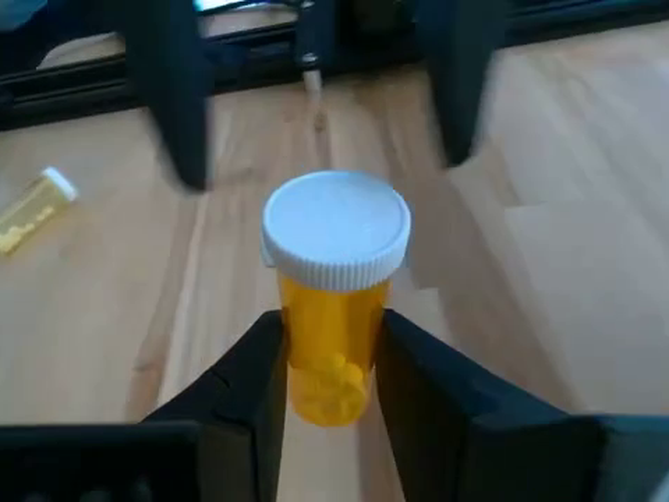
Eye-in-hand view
Input: What would you say the width of the white cap located at 335,214 is?
A: 5.5 centimeters
B: 1.3 centimeters
C: 2.7 centimeters
Output: C
Input: Depth-wise, the white cap located at 335,214 or the yellow-orange medicine bottle located at 50,193: which comes first?
A: the white cap
B: the yellow-orange medicine bottle
Output: A
Input: How far is the yellow-orange medicine bottle located at 50,193 located from the white cap located at 335,214?
A: 27.9 centimeters
B: 7.4 centimeters
C: 54.1 centimeters
D: 14.4 centimeters
Output: A
